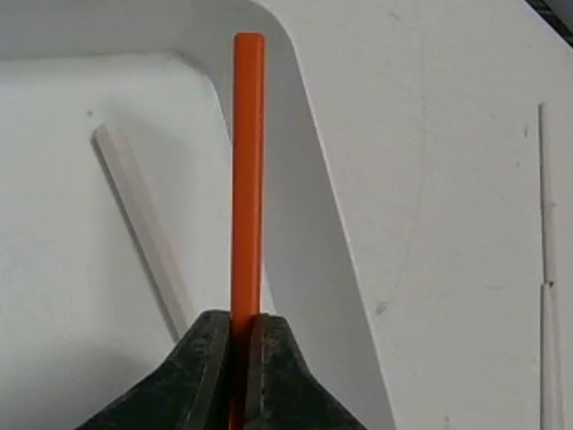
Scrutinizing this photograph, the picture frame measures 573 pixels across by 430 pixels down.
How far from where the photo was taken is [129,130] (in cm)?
19.2

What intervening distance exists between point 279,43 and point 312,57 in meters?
0.06

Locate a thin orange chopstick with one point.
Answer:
(246, 171)

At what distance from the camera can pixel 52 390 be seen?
0.17 metres

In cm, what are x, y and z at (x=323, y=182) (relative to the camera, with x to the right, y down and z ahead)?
(1.0, -0.9, 19.3)

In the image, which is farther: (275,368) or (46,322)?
(46,322)

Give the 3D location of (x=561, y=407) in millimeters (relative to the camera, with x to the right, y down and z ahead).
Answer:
(117, 82, 305)

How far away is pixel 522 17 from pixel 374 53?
0.12 meters

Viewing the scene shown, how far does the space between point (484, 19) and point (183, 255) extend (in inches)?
7.78

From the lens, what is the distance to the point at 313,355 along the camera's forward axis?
0.680 ft

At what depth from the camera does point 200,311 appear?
7.68 inches

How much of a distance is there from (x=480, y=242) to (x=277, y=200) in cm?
11.6

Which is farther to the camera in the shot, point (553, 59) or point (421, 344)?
point (553, 59)

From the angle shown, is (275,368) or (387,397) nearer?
(275,368)

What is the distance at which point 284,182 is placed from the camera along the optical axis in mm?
205

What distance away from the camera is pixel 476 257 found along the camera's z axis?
0.938ft

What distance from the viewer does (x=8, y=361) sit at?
160 mm

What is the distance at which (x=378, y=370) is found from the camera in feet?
0.63
